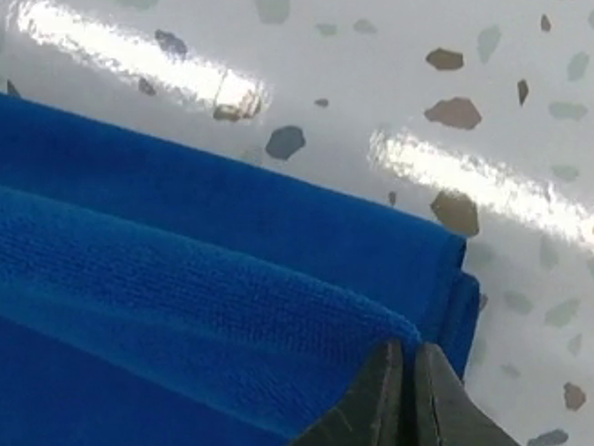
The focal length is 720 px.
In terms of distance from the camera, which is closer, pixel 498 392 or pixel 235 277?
pixel 235 277

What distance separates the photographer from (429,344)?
0.469 ft

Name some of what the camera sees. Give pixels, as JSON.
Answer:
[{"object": "blue towel", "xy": [37, 319]}]

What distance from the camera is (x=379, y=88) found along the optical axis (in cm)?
27.6

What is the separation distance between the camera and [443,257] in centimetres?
26.1

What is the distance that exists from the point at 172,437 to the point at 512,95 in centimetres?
18.6

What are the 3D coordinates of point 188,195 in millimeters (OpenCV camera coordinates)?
(-39, -10, 280)

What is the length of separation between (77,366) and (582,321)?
195 millimetres

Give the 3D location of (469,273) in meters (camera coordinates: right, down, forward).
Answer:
(0.065, 0.019, 0.265)

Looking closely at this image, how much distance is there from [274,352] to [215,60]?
160 millimetres

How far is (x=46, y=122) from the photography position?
29.2 centimetres

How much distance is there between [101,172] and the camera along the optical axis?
0.287m

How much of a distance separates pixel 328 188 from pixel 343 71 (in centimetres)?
4.5

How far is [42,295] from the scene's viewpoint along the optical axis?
17.7cm

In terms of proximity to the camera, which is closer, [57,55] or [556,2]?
[556,2]

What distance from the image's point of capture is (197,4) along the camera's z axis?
29.0cm

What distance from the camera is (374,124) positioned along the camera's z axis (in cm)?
27.7

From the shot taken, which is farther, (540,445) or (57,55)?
(57,55)
